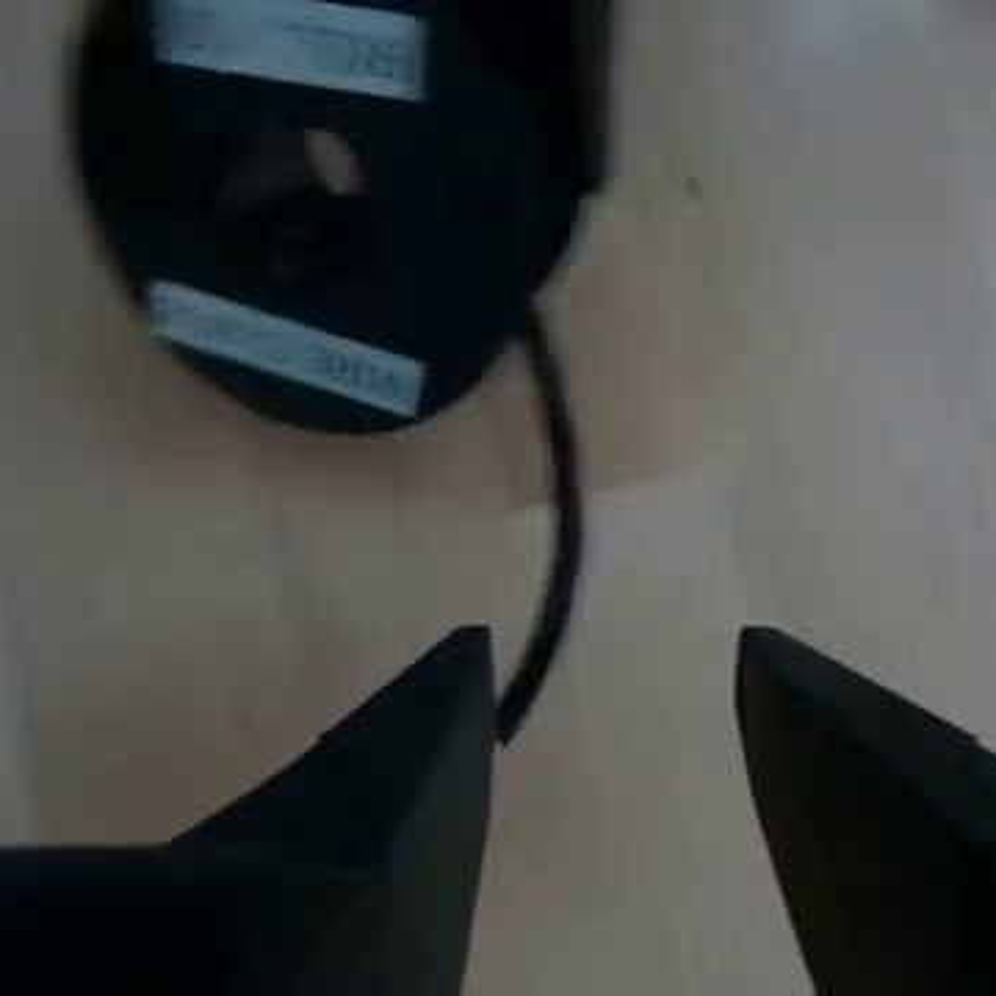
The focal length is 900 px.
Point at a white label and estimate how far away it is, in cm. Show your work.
Position in the image: (203, 322)
Opposite edges: (150, 305), (421, 392)
Apparent size = √((421 − 150)² + (392 − 305)²) = 285 px
Real size ≈ 4.4 cm
Distance from the camera = focal length × real size ÷ apparent size = 900 × 4.4 ÷ 285 = 13.9 cm
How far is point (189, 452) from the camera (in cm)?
15.6
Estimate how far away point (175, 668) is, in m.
0.148
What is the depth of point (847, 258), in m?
0.206
